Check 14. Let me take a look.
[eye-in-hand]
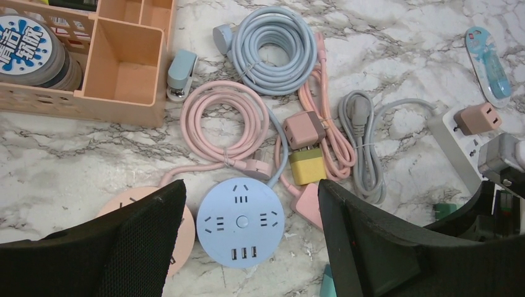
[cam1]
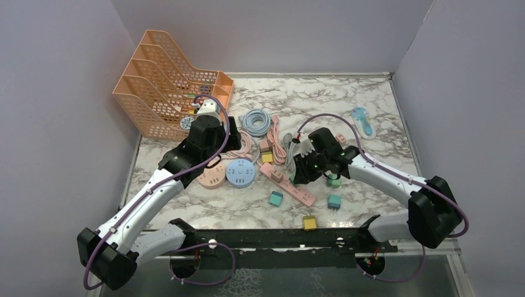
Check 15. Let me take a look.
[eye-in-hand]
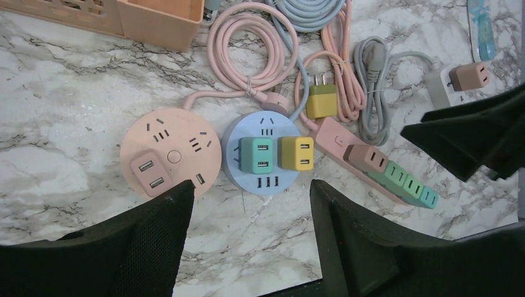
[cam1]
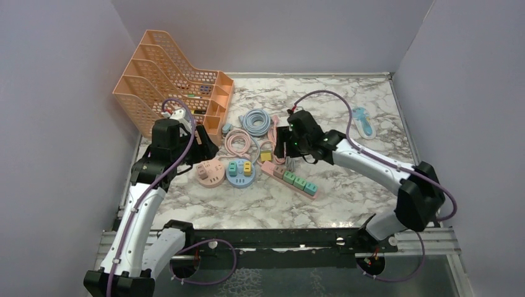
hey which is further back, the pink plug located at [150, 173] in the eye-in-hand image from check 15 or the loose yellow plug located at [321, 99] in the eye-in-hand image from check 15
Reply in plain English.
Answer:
Checking the pink plug located at [150, 173] in the eye-in-hand image from check 15 against the loose yellow plug located at [321, 99] in the eye-in-hand image from check 15, the farther from the camera turns out to be the loose yellow plug.
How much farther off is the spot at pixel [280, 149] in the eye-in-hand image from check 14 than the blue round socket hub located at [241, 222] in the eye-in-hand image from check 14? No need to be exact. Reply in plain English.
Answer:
The spot at pixel [280, 149] in the eye-in-hand image from check 14 sits deeper in the scene than the blue round socket hub located at [241, 222] in the eye-in-hand image from check 14, by 57 millimeters.
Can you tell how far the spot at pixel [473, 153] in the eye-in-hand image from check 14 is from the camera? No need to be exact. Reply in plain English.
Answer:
Relative to the camera, the spot at pixel [473, 153] in the eye-in-hand image from check 14 sits at a depth of 440 millimeters.
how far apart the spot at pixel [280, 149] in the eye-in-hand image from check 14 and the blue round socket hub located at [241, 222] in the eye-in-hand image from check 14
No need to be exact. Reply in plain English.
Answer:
Going straight from the spot at pixel [280, 149] in the eye-in-hand image from check 14 to the blue round socket hub located at [241, 222] in the eye-in-hand image from check 14 covers 117 millimeters.
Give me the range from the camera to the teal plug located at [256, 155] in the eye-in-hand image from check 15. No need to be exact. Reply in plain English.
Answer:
The camera depth at the teal plug located at [256, 155] in the eye-in-hand image from check 15 is 286 millimeters.
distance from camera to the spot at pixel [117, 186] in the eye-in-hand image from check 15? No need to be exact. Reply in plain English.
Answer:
The camera sees the spot at pixel [117, 186] in the eye-in-hand image from check 15 at a depth of 300 millimeters.
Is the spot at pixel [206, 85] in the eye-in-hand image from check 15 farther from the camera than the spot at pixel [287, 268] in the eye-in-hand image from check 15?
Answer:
no
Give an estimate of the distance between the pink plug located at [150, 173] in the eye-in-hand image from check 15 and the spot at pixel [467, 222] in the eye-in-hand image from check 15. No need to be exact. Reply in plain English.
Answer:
distance from the pink plug located at [150, 173] in the eye-in-hand image from check 15 to the spot at pixel [467, 222] in the eye-in-hand image from check 15 is roughly 645 millimeters
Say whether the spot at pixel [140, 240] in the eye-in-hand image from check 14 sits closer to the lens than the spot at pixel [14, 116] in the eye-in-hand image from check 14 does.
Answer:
yes
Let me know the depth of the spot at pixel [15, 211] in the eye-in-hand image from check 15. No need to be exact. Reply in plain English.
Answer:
The spot at pixel [15, 211] in the eye-in-hand image from check 15 has a depth from the camera of 264 millimeters.
